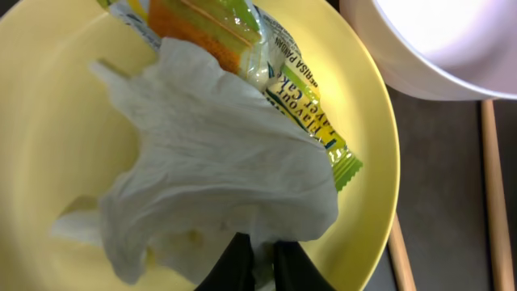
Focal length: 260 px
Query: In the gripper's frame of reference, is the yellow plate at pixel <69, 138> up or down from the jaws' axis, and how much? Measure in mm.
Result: up 22
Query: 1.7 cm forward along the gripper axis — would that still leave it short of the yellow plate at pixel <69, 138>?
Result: Yes
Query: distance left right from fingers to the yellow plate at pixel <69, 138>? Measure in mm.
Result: left 88
